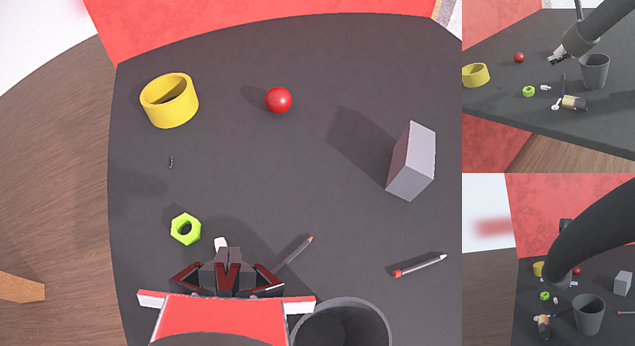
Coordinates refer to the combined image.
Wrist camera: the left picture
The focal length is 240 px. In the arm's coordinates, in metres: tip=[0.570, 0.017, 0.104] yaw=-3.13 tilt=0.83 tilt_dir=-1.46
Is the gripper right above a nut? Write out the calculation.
Nut: pixel (181, 224)
Going straight down, the gripper lands at: (240, 270)
Offset right in the image ≈ -0.074 m
Offset up in the image ≈ 0.054 m
Image right, in the arm's axes = (cos(yaw), sin(yaw)) = (cos(-3.13), sin(-3.13)) = (-1.000, -0.012)
Image up, in the arm's axes = (-sin(yaw), cos(yaw)) = (0.012, -1.000)
Move = offset right * image right + offset up * image up = -0.074 * (-1.000, -0.012) + 0.054 * (0.012, -1.000) = (0.075, -0.053) m
Target = tip + move = (0.570, 0.017) + (0.075, -0.053) = (0.645, -0.036) m
Length of the move = sqrt(0.075^2 + (-0.053)^2) = 0.092 m
Lined up (within 0.02 m)? 0.092 >= 0.02, so no
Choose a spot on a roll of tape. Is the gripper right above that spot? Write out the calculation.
Roll of tape: pixel (173, 108)
Going straight down, the gripper lands at: (240, 270)
Offset right in the image ≈ -0.107 m
Offset up in the image ≈ 0.228 m
Image right, in the arm's axes = (cos(yaw), sin(yaw)) = (cos(-3.13), sin(-3.13)) = (-1.000, -0.012)
Image up, in the arm's axes = (-sin(yaw), cos(yaw)) = (0.012, -1.000)
Move = offset right * image right + offset up * image up = -0.107 * (-1.000, -0.012) + 0.228 * (0.012, -1.000) = (0.110, -0.227) m
Target = tip + move = (0.570, 0.017) + (0.110, -0.227) = (0.680, -0.210) m
Length of the move = sqrt(0.110^2 + (-0.227)^2) = 0.252 m
Lined up (within 0.02 m)? 0.252 >= 0.02, so no
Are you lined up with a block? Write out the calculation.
Block: pixel (412, 162)
Going straight down, the gripper lands at: (240, 270)
Offset right in the image ≈ 0.207 m
Offset up in the image ≈ 0.100 m
Image right, in the arm's axes = (cos(yaw), sin(yaw)) = (cos(-3.13), sin(-3.13)) = (-1.000, -0.012)
Image up, in the arm's axes = (-sin(yaw), cos(yaw)) = (0.012, -1.000)
Move = offset right * image right + offset up * image up = 0.207 * (-1.000, -0.012) + 0.100 * (0.012, -1.000) = (-0.206, -0.102) m
Target = tip + move = (0.570, 0.017) + (-0.206, -0.102) = (0.364, -0.085) m
Length of the move = sqrt((-0.206)^2 + (-0.102)^2) = 0.230 m
Lined up (within 0.02 m)? 0.230 >= 0.02, so no
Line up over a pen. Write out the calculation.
Pen: pixel (417, 266)
Going straight down, the gripper lands at: (240, 270)
Offset right in the image ≈ 0.217 m
Offset up in the image ≈ -0.015 m
Image right, in the arm's axes = (cos(yaw), sin(yaw)) = (cos(-3.13), sin(-3.13)) = (-1.000, -0.012)
Image up, in the arm's axes = (-sin(yaw), cos(yaw)) = (0.012, -1.000)
Move = offset right * image right + offset up * image up = 0.217 * (-1.000, -0.012) + (-0.015) * (0.012, -1.000) = (-0.217, 0.012) m
Target = tip + move = (0.570, 0.017) + (-0.217, 0.012) = (0.353, 0.029) m
Length of the move = sqrt((-0.217)^2 + 0.012^2) = 0.217 m
Already lined up (within 0.02 m)? 0.217 >= 0.02, so no
